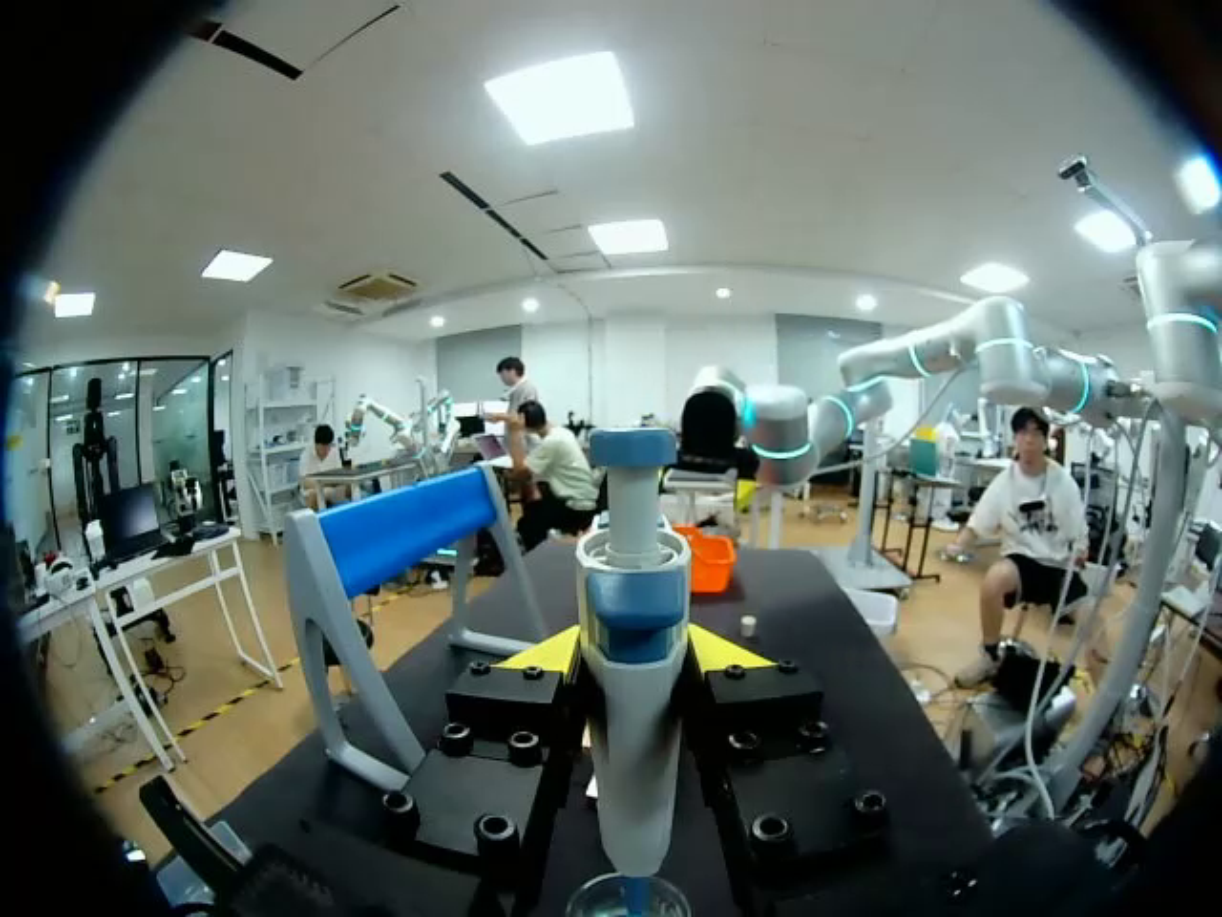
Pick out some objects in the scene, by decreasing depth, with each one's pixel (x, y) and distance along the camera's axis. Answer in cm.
1. white desk: [398, 472]; 323.6 cm
2. white plastic bin: [881, 612]; 157.5 cm
3. orange plastic bin: [715, 556]; 83.4 cm

